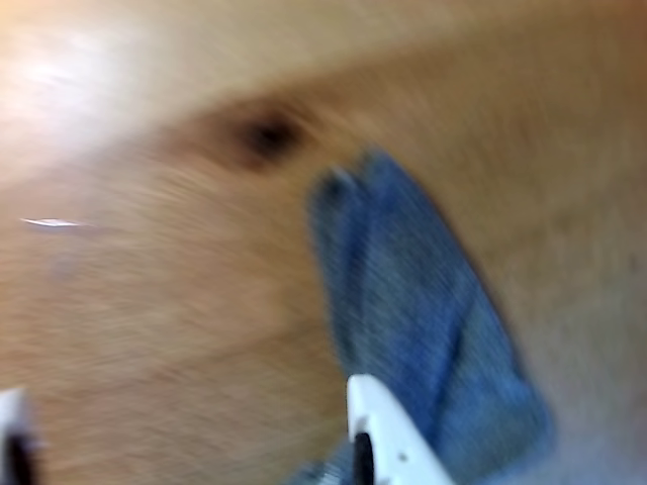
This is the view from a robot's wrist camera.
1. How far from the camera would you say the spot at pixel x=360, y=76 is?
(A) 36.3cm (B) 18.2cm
(B) 18.2cm
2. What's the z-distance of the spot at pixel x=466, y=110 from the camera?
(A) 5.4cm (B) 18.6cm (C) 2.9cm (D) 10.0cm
(B) 18.6cm
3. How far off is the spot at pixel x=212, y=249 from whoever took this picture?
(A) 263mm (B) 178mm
(B) 178mm
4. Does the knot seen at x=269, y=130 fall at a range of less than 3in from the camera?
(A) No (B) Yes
(A) No
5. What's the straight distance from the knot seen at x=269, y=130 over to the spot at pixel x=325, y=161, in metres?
0.025m
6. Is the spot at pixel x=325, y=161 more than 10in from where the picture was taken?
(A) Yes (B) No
(B) No
